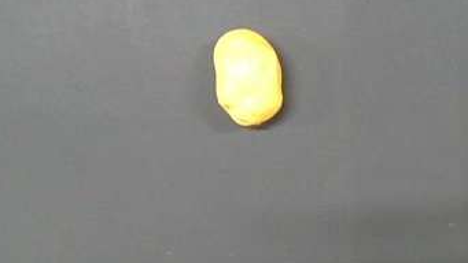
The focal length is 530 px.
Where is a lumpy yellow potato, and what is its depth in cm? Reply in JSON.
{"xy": [243, 58], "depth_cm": 49.8}
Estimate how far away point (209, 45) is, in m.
0.545
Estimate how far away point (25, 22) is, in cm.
54.4
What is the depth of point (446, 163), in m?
0.560
